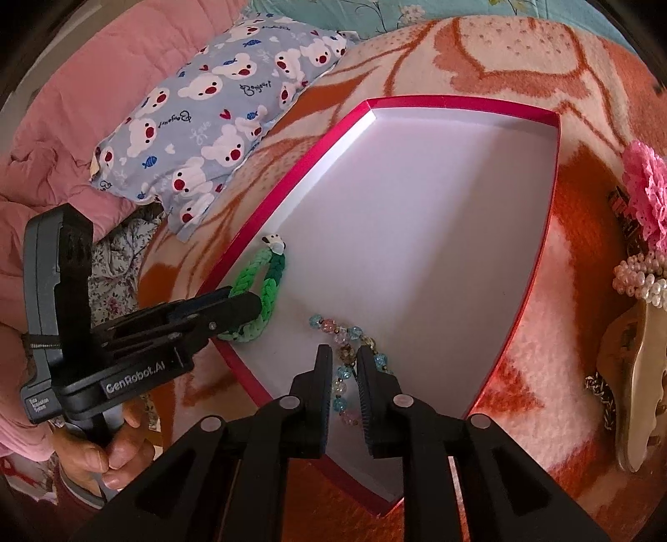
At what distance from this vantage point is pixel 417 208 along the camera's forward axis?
16.8 centimetres

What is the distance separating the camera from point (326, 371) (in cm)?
9.8

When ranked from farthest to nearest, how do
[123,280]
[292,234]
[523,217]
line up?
1. [123,280]
2. [292,234]
3. [523,217]

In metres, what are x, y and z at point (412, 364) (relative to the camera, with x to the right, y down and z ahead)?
(0.038, 0.039, 0.123)

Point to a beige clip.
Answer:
(638,392)

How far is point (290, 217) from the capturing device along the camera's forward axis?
0.758 feet

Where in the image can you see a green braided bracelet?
(266,289)

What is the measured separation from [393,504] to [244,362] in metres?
0.135

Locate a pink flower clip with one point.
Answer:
(646, 192)

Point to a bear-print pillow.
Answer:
[217,109]

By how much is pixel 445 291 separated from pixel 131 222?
711mm

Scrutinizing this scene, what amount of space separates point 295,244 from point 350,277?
6.6cm

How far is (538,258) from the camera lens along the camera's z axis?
0.289 ft

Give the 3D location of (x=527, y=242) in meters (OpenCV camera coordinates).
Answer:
(0.108, -0.025, 0.117)

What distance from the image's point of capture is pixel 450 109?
18.6cm

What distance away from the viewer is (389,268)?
15.7 centimetres

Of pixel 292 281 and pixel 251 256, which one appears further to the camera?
pixel 251 256

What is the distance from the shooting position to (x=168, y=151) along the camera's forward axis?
298 mm

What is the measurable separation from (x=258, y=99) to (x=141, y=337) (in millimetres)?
413

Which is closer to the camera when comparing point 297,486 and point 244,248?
point 297,486

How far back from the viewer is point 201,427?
0.064 metres
